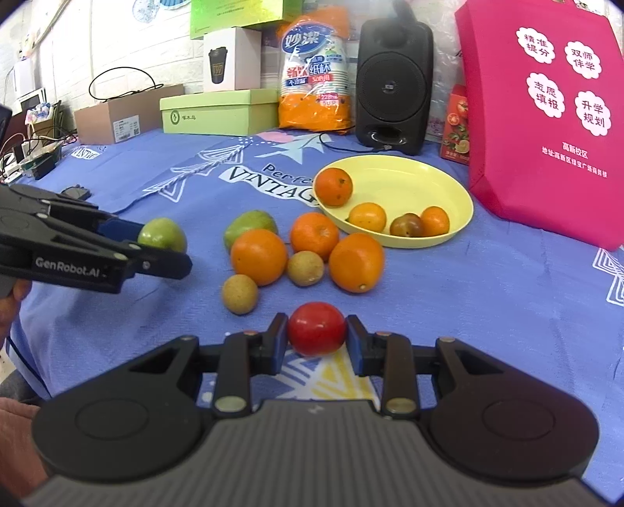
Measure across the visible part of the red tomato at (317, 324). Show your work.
Actual size ~ 2.5 cm
Endpoints: (317, 302), (317, 355)
Size in pixels = 355 - 302 = 53 px
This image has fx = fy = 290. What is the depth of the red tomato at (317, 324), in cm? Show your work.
Depth = focal length * actual size / size in pixels = 290 * 2.5 / 53 = 13.7 cm
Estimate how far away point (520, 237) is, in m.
0.273
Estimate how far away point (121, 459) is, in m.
0.033
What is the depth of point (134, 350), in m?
0.159
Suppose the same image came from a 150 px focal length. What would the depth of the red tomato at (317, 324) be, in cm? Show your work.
Depth = focal length * actual size / size in pixels = 150 * 2.5 / 53 = 7.1 cm
